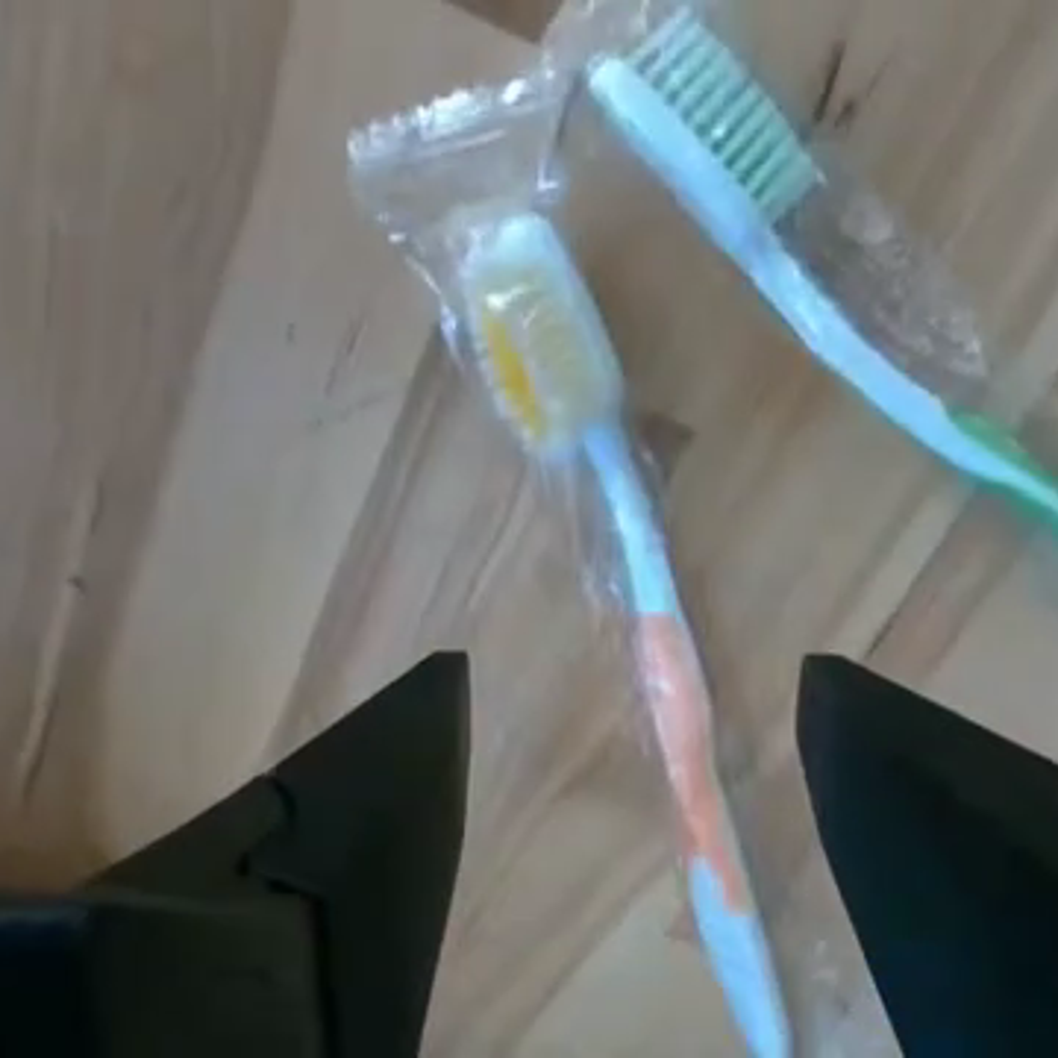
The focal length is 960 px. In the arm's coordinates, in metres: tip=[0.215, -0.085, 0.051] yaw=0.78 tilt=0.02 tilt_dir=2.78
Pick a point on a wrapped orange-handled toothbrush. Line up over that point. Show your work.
Wrapped orange-handled toothbrush: at (645, 636)
Spot straight below the gripper: (607, 558)
Offset right in the picture: about 0.007 m
Offset up in the picture: about -0.014 m
Picture right, in the arm's axes = (cos(yaw), sin(yaw)) = (cos(0.78), sin(0.78)) = (0.711, 0.703)
Picture up, in the arm's axes = (-sin(yaw), cos(yaw)) = (-0.703, 0.711)
Move = offset right * picture right + offset up * picture up = 0.007 * (0.711, 0.703) + (-0.014) * (-0.703, 0.711) = (0.015, -0.005) m
New position = tip + move = (0.215, -0.085) + (0.015, -0.005) = (0.230, -0.090) m
Distance to move = sqrt(0.015^2 + (-0.005)^2) = 0.016 m
Lined up before the move (within 0.02 m)? 0.016 < 0.02, so yes
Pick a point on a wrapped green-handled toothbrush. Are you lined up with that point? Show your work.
Wrapped green-handled toothbrush: at (977, 442)
Spot straight below the gripper: (607, 558)
Offset right in the picture: about 0.051 m
Offset up in the picture: about 0.022 m
Picture right, in the arm's axes = (cos(yaw), sin(yaw)) = (cos(0.78), sin(0.78)) = (0.711, 0.703)
Picture up, in the arm's axes = (-sin(yaw), cos(yaw)) = (-0.703, 0.711)
Move = offset right * picture right + offset up * picture up = 0.051 * (0.711, 0.703) + 0.022 * (-0.703, 0.711) = (0.021, 0.051) m
New position = tip + move = (0.215, -0.085) + (0.021, 0.051) = (0.236, -0.034) m
Distance to move = sqrt(0.021^2 + 0.051^2) = 0.055 m
Lined up (within 0.02 m)? 0.055 >= 0.02, so no
